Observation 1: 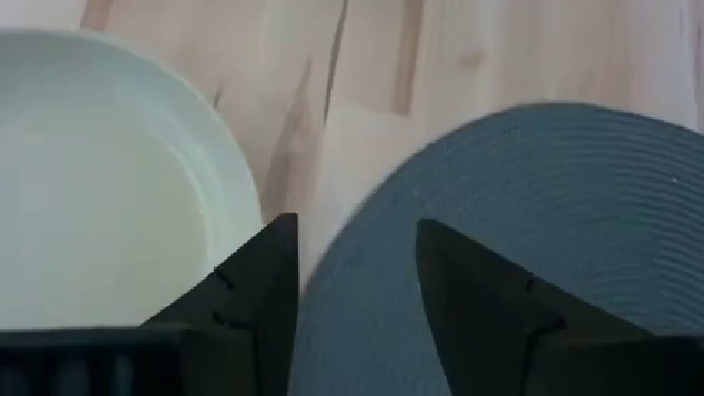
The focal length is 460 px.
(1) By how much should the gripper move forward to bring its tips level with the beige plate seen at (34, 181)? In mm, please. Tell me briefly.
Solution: Roughly 95 mm.
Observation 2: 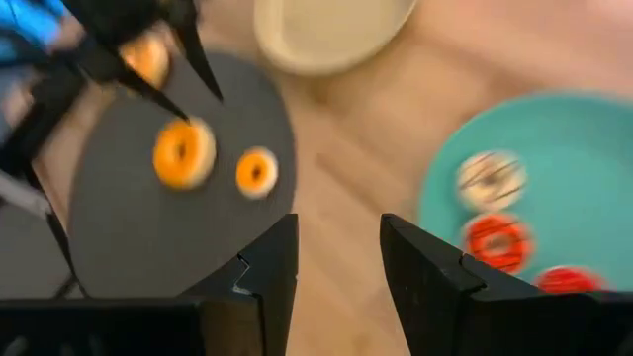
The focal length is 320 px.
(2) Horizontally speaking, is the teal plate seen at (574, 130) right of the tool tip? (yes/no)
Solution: yes
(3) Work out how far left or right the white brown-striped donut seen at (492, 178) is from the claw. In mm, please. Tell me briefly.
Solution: Estimate: 129 mm right.
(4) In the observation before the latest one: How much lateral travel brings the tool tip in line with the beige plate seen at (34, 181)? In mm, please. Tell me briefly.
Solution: 141 mm left to line up with the beige plate seen at (34, 181).
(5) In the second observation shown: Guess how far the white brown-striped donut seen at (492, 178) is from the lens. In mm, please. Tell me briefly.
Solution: Around 253 mm.
